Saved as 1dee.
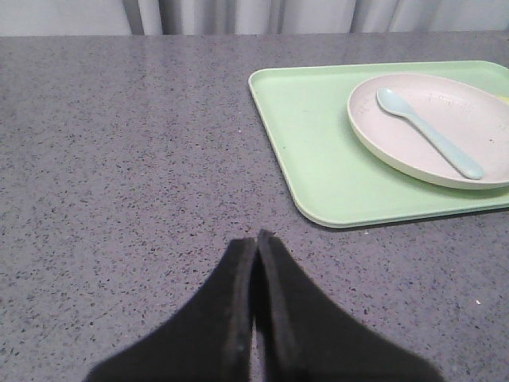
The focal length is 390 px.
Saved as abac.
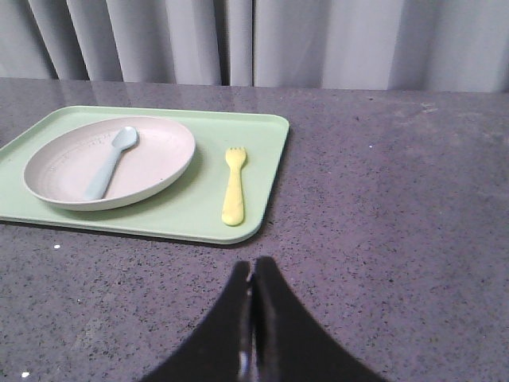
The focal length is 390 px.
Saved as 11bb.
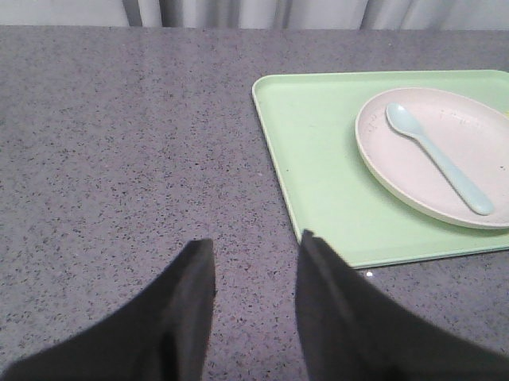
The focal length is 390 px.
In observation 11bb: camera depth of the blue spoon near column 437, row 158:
401 mm
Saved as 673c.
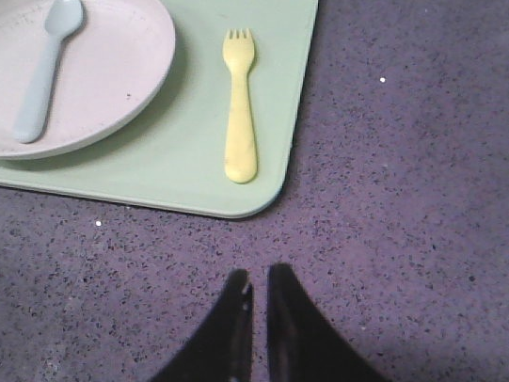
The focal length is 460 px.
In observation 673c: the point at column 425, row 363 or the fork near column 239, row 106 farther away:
the fork near column 239, row 106
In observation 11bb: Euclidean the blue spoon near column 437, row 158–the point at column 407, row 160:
29 mm
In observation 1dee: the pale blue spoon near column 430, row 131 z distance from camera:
418 mm
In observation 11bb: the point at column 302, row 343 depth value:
108 mm
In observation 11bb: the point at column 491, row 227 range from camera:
330 mm
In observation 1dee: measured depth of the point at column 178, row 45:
571 mm
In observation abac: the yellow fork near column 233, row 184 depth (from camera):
445 mm
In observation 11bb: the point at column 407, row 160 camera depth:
406 mm
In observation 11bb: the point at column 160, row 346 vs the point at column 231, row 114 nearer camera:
the point at column 160, row 346
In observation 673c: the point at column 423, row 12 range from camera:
404 mm
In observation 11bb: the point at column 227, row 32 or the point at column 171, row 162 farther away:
the point at column 227, row 32
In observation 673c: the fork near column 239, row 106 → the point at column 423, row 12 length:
193 mm
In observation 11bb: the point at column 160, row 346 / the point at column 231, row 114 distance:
385 mm
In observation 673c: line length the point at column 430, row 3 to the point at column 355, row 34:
78 mm
